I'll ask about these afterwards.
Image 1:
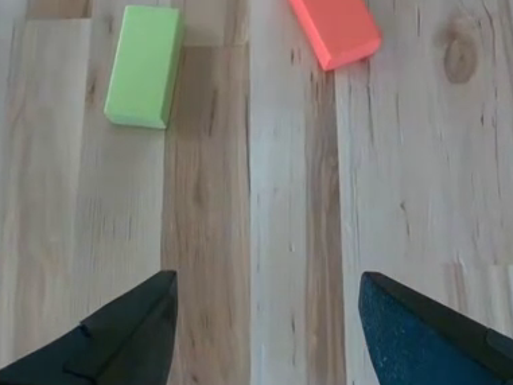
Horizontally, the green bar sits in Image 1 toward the left.
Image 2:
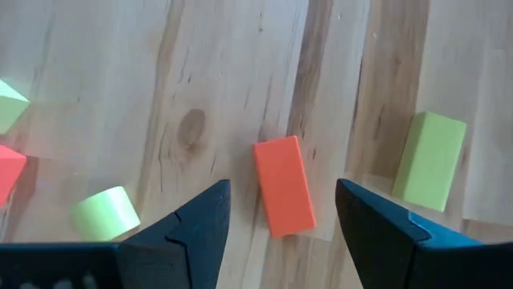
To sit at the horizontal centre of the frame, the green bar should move right.
